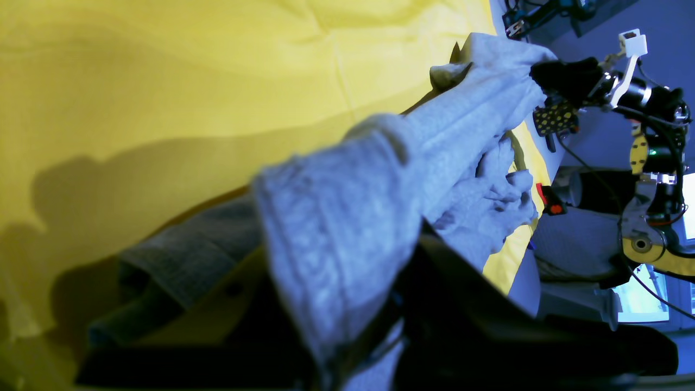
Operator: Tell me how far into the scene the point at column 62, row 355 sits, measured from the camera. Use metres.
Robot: 0.115 metres
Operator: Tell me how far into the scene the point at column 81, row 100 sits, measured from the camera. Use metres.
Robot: 0.128 metres
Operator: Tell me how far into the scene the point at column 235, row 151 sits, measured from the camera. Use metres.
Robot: 0.172 metres
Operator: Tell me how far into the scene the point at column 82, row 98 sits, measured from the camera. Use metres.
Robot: 0.128 metres
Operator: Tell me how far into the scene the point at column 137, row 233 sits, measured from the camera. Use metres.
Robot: 0.135 metres
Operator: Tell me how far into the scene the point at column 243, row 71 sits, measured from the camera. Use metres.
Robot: 0.183 metres
